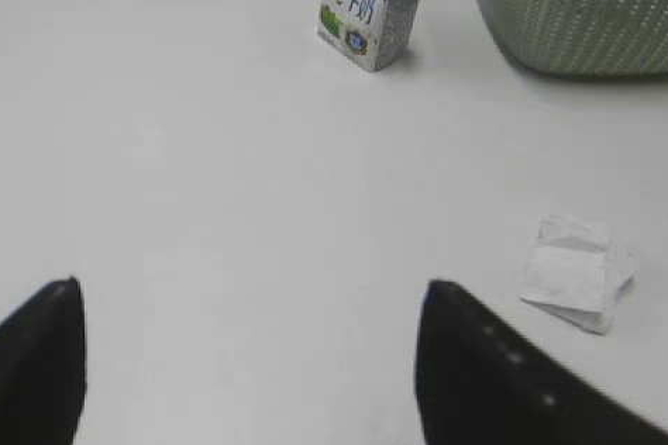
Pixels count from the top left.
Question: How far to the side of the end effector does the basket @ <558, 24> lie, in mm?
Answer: 212 mm right.

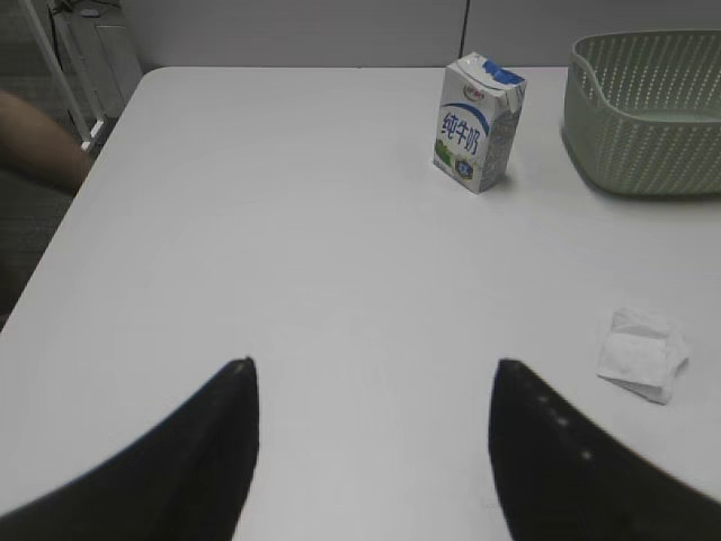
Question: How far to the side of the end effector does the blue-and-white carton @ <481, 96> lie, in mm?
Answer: 93 mm right.

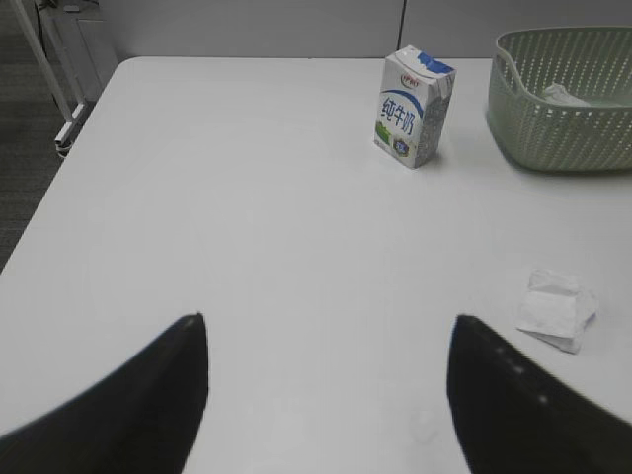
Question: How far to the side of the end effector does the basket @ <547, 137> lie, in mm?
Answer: 215 mm right.

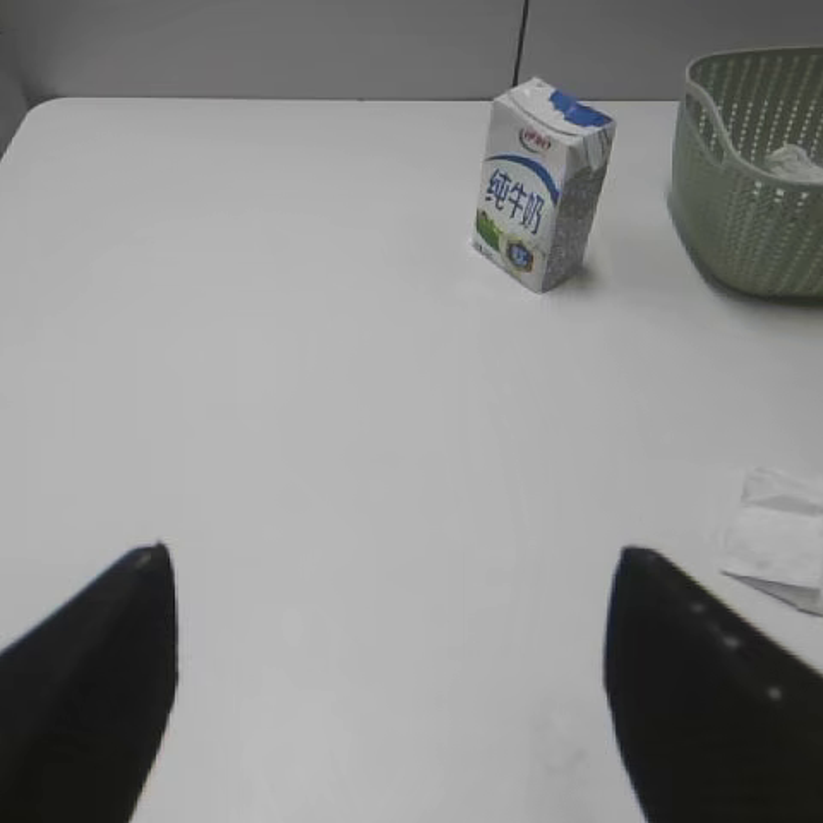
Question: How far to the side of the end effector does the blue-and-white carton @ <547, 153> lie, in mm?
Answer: 90 mm right.

